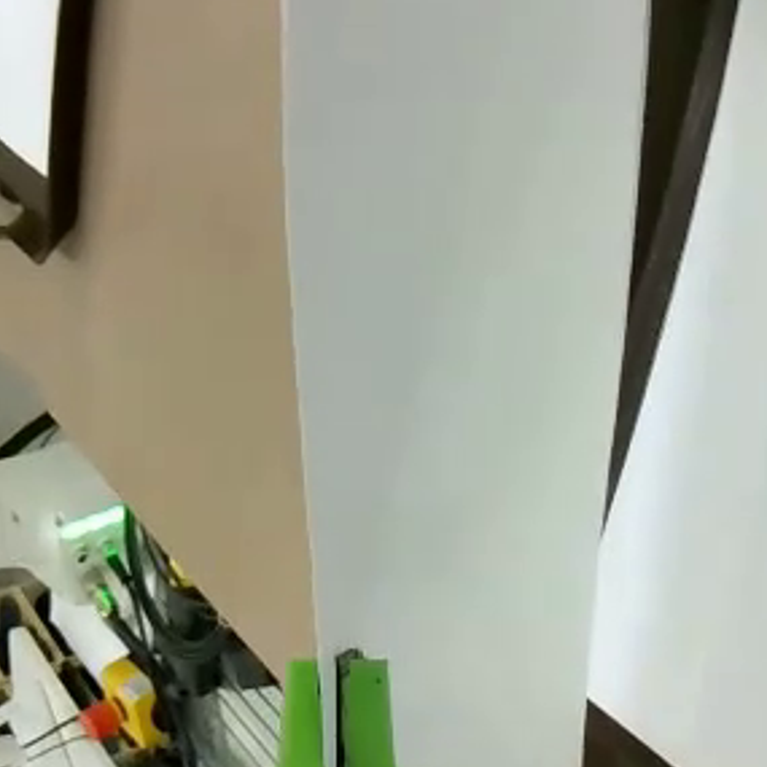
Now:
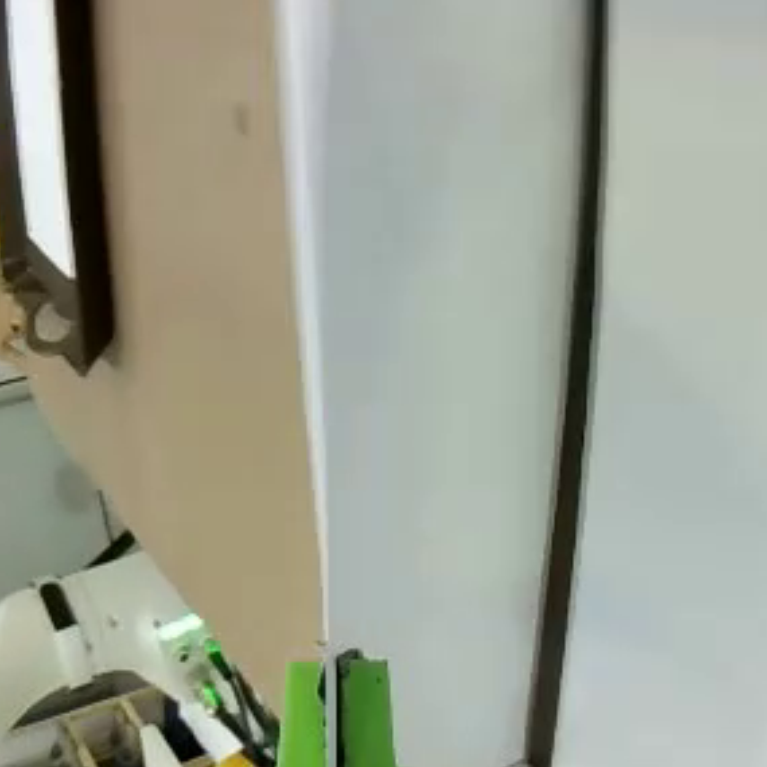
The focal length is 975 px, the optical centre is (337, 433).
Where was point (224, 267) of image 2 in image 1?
[236, 168]
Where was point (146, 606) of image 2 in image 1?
[50, 504]
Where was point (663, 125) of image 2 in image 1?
out of view
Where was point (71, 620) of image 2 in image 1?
out of view
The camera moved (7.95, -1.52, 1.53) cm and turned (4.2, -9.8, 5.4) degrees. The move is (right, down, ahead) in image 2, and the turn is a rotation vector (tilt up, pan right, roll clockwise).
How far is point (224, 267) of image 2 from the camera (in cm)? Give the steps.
Same point in image 1: (236, 168)
Lens distortion: too large to triangulate
Depth ~ 48.9 cm
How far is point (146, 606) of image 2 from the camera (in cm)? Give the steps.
Same point in image 1: (50, 504)
Lens distortion: too large to triangulate
Depth ~ 97.5 cm
